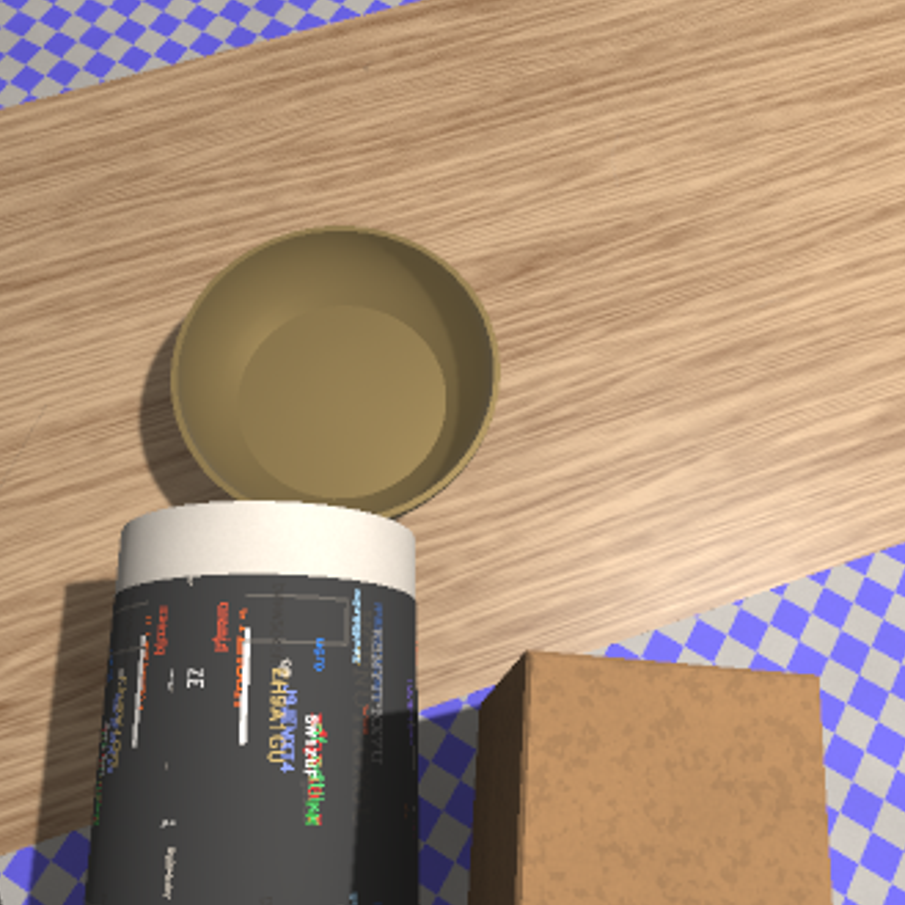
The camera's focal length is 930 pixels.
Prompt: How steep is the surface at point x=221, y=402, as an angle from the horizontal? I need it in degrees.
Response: 45

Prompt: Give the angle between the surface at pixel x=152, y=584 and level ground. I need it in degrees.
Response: 35

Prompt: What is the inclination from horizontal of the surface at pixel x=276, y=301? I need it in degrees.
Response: 47

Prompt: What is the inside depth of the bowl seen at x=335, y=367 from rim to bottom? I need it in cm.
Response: 2.2

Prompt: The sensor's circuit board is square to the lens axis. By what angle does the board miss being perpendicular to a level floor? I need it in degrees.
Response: 71

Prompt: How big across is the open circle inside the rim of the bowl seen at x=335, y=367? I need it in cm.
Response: 8.3

